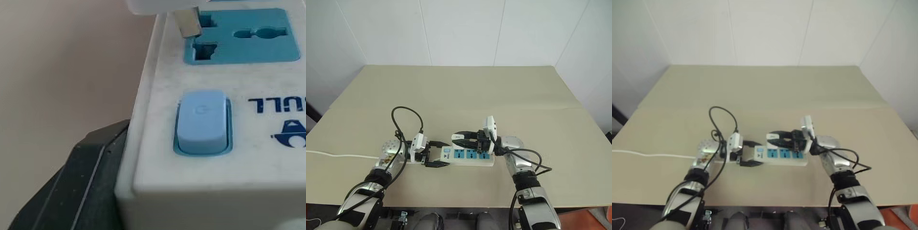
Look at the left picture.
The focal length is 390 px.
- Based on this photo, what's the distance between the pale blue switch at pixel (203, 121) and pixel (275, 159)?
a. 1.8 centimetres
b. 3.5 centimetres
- a. 1.8 centimetres
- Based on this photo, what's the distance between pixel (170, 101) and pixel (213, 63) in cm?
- 2.1 centimetres
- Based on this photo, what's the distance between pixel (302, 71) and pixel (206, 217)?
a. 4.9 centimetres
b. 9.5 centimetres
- a. 4.9 centimetres
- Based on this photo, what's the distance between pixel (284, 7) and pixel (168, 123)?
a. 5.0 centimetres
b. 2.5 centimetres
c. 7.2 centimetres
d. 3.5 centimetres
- c. 7.2 centimetres
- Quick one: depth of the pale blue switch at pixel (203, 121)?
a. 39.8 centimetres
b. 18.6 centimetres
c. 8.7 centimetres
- c. 8.7 centimetres
